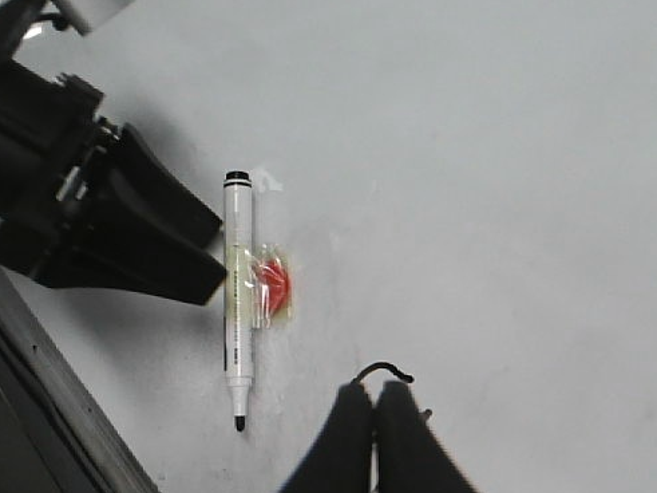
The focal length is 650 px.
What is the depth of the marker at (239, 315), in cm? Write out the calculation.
Actual span ~ 14.1 cm
Opposite edges: (238, 172), (240, 430)
Apparent span = sqrt((240 - 238)**2 + (430 - 172)**2) = 258 px
Distance from the camera = focal length * actual span / apparent span = 650 * 14.1 / 258 = 35.5 cm
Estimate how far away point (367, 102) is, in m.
0.37
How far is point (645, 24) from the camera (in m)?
0.32
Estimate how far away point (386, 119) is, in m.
0.36
